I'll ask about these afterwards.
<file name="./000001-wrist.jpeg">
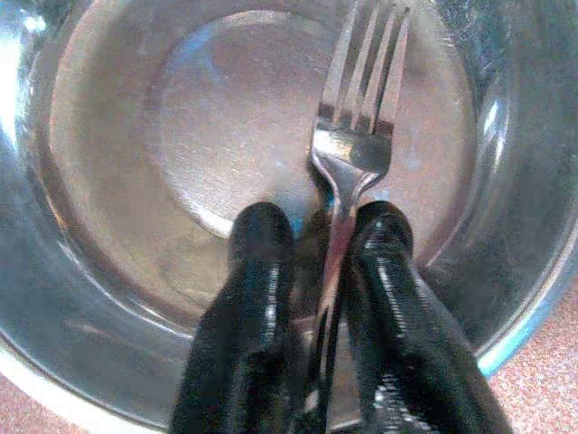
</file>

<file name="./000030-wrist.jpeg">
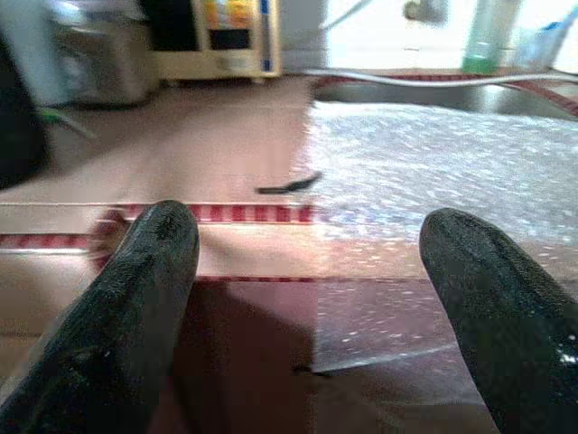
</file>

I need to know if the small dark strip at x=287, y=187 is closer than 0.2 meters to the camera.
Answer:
no
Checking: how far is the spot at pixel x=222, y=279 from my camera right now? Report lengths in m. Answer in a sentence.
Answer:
The range from the camera to the spot at pixel x=222, y=279 is 0.370 meters.
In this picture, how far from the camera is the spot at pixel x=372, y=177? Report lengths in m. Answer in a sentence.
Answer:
In this image, the depth of the spot at pixel x=372, y=177 is roughly 0.336 meters.
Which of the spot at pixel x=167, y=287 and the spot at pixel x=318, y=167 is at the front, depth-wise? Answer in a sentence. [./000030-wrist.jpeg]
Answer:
Out of the spot at pixel x=167, y=287 and the spot at pixel x=318, y=167, closest to the camera is the spot at pixel x=167, y=287.
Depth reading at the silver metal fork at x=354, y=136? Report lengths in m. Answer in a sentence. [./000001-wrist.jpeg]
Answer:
The silver metal fork at x=354, y=136 lies at roughly 0.104 meters from the camera.
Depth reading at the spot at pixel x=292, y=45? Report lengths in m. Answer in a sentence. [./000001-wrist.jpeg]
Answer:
Seen from the camera, the spot at pixel x=292, y=45 lies at a depth of 0.122 meters.
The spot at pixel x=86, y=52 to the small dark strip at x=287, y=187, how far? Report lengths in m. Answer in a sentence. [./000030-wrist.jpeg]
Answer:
The vector from the spot at pixel x=86, y=52 to the small dark strip at x=287, y=187 has a length of 0.382 meters.
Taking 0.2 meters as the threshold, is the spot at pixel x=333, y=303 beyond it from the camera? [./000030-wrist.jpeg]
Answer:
yes
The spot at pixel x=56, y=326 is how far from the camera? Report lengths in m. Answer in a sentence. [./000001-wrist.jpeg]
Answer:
From the lens, the spot at pixel x=56, y=326 is about 0.111 meters away.
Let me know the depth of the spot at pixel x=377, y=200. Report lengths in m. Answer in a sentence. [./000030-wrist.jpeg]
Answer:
The spot at pixel x=377, y=200 sits 0.317 meters from the camera.
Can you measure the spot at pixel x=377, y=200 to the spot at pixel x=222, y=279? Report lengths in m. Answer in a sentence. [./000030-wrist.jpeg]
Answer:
Measured in 3D, the distance from the spot at pixel x=377, y=200 to the spot at pixel x=222, y=279 is 0.172 meters.
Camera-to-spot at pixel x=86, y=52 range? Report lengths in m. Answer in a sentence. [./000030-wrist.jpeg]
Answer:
Looking through the camera, the spot at pixel x=86, y=52 is about 0.508 meters away.
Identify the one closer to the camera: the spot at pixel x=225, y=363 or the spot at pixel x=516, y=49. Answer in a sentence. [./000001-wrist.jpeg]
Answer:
Looking at the spot at pixel x=225, y=363 and the spot at pixel x=516, y=49, what sits nearer the lens is the spot at pixel x=225, y=363.
